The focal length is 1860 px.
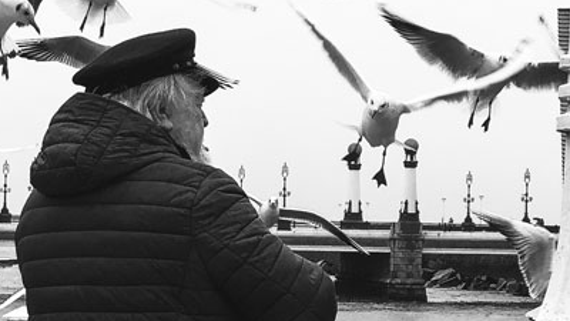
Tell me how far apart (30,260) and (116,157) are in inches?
15.4

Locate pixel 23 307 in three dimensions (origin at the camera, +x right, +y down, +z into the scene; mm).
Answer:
(-1031, 580, 7301)

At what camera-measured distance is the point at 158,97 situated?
4133 millimetres

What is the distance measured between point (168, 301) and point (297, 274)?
291mm

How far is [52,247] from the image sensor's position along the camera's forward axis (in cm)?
414

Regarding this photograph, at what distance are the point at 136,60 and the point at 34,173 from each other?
13.6 inches

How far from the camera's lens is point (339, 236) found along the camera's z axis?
329 inches

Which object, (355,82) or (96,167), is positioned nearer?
(96,167)

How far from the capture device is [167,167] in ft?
13.1

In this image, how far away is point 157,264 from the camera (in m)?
3.95

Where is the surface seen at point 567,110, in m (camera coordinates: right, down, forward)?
(0.66, -0.12, 4.38)

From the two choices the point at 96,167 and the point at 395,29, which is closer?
the point at 96,167

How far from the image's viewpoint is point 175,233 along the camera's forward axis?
3.92 m

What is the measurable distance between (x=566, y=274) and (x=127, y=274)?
103 cm

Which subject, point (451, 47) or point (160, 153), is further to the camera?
point (451, 47)

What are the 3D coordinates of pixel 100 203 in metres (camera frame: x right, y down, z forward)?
(-0.40, 0.09, 4.05)

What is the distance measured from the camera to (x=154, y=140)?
13.2 feet

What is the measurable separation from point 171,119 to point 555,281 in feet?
3.16

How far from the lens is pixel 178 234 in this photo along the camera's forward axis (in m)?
3.92

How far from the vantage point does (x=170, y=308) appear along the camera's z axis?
3.95m

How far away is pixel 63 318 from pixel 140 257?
27cm
